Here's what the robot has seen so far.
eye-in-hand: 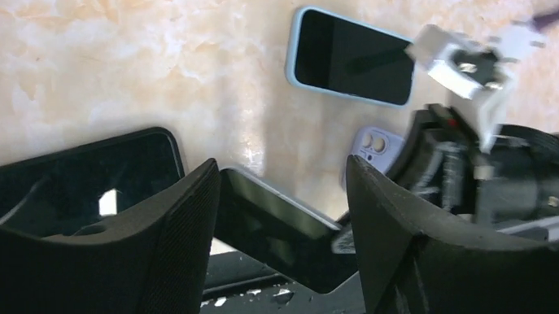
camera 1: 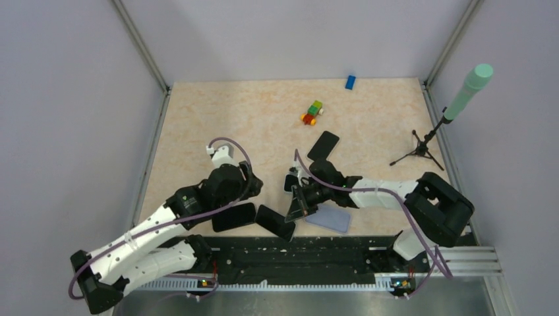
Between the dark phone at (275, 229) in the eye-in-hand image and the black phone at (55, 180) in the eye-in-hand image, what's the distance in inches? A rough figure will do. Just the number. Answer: 6
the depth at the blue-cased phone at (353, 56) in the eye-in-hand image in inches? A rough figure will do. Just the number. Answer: 14
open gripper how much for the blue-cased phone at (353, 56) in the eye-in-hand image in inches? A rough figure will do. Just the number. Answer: 3
